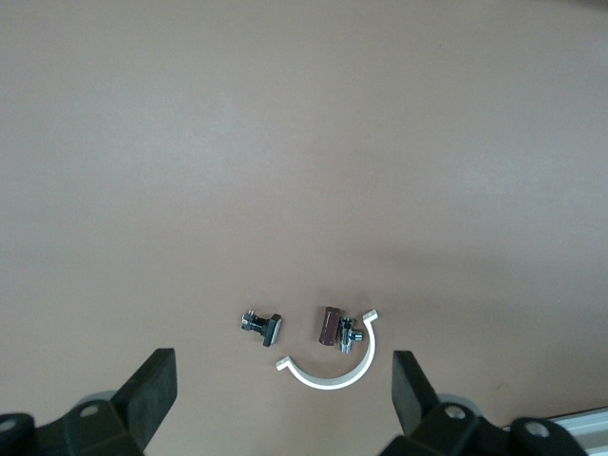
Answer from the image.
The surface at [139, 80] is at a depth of 61.1 centimetres.
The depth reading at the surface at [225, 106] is 61.4 centimetres.
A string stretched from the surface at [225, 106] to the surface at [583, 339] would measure 74.9 centimetres.
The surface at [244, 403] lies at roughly 66.8 centimetres from the camera.
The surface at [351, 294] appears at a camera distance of 64.5 centimetres.
